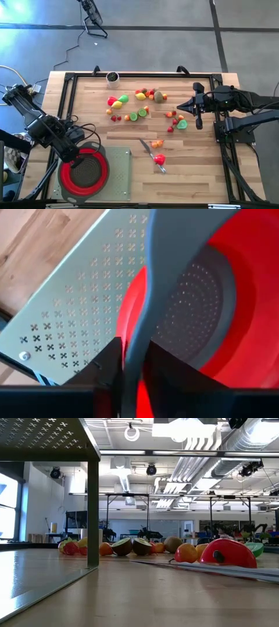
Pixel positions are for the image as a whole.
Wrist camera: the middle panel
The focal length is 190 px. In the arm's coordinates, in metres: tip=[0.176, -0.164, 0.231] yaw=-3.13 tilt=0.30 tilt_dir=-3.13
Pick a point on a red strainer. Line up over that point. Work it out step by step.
Red strainer: at (228, 308)
Where the gripper would land: (99, 308)
Offset right in the picture ~ 0.112 m
Offset up in the picture ~ 0.002 m
Picture right, in the arm's axes = (cos(yaw), sin(yaw)) = (cos(-3.13), sin(-3.13)) = (-1.000, -0.012)
Picture up, in the arm's axes = (-sin(yaw), cos(yaw)) = (0.012, -1.000)
Move = offset right * picture right + offset up * picture up = 0.112 * (-1.000, -0.012) + 0.002 * (0.012, -1.000) = (-0.112, -0.003) m
Target = tip + move = (0.176, -0.164) + (-0.112, -0.003) = (0.064, -0.167) m
Length of the move = sqrt((-0.112)**2 + (-0.003)**2) = 0.112 m
Already lined up (within 0.02 m)? 0.112 >= 0.02, so no
